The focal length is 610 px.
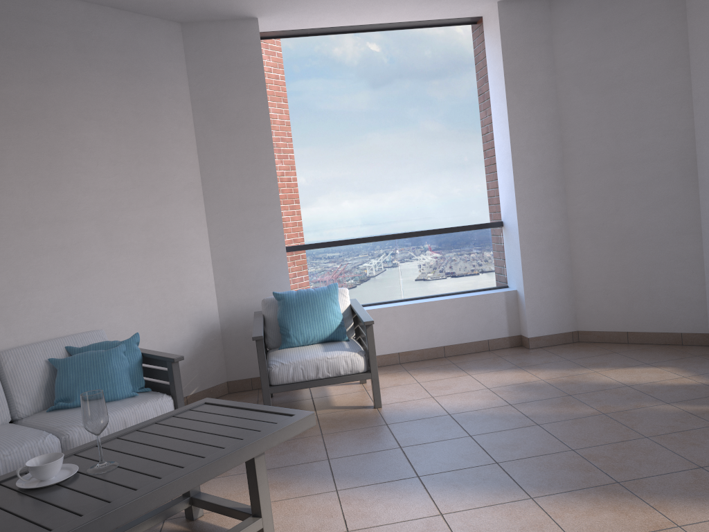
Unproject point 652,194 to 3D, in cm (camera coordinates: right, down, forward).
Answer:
(233, -56, 481)

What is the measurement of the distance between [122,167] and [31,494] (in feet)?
8.69

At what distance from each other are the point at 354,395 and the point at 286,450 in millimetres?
1020

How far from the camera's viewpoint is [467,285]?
5496 millimetres

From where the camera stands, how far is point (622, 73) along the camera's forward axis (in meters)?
4.82

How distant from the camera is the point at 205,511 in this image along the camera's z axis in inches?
112

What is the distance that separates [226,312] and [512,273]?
8.17 feet

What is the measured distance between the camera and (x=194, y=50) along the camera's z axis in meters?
4.71

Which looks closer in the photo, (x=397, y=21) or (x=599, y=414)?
(x=599, y=414)

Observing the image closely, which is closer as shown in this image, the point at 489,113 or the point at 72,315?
the point at 72,315

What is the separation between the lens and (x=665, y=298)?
485cm

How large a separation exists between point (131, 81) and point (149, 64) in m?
0.22

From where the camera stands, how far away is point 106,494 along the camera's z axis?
6.58ft

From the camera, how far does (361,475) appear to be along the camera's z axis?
10.0 feet

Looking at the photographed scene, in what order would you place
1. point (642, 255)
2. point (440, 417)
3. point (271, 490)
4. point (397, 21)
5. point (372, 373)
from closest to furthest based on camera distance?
point (271, 490) < point (440, 417) < point (372, 373) < point (642, 255) < point (397, 21)

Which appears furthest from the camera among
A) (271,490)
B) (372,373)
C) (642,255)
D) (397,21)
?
(397,21)

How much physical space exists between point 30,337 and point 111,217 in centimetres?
94

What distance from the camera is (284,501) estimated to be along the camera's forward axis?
9.42 feet

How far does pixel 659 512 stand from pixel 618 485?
10.1 inches

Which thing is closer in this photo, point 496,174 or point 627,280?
point 627,280

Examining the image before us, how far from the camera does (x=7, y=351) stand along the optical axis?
342cm

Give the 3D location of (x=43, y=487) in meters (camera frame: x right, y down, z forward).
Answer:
(-1.08, 0.77, 2.13)

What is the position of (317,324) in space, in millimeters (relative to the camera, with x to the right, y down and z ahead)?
(-263, 415, 4359)
